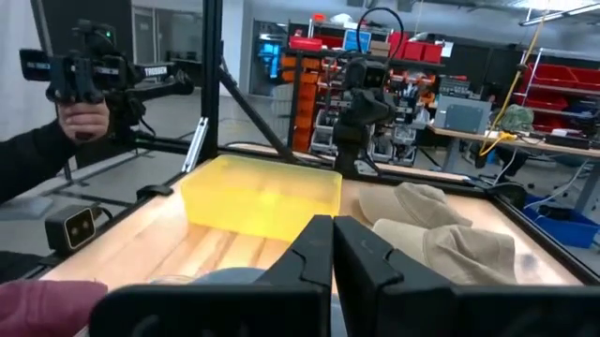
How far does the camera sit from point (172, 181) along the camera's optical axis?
2.080 feet

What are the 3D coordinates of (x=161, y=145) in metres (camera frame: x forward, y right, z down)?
(0.809, -0.375, -0.064)

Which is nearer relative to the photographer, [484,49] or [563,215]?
[563,215]

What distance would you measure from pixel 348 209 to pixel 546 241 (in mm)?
353

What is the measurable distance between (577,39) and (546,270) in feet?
15.02

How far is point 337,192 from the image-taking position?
549mm

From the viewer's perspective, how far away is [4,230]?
1021 millimetres

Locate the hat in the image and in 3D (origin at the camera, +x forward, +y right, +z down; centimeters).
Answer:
(235,275), at (22.4, -4.9, 7.9)

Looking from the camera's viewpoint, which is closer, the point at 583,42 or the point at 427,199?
the point at 427,199

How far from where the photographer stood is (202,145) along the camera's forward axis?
29.09 inches

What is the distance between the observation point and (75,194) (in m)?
2.08

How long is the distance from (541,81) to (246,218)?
143.45 inches

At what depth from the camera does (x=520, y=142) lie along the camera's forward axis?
1.86m

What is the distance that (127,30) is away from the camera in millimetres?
2299

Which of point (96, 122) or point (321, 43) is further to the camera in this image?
point (321, 43)

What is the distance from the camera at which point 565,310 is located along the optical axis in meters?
0.03

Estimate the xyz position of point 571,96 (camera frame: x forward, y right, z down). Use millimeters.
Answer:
(2950, 2663, -716)

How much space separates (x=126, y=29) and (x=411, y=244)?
2.66 m
